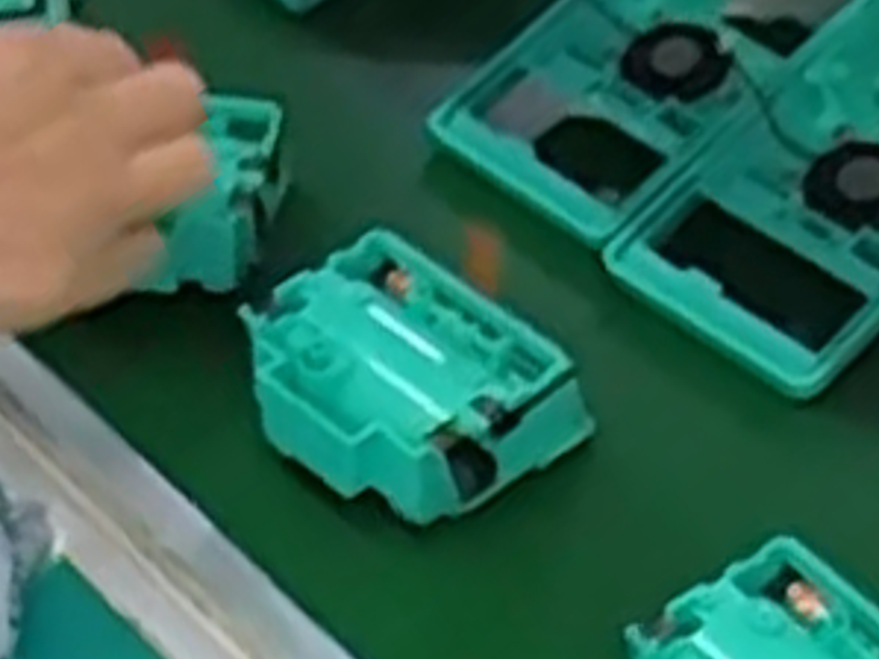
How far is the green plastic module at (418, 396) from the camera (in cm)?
53.7
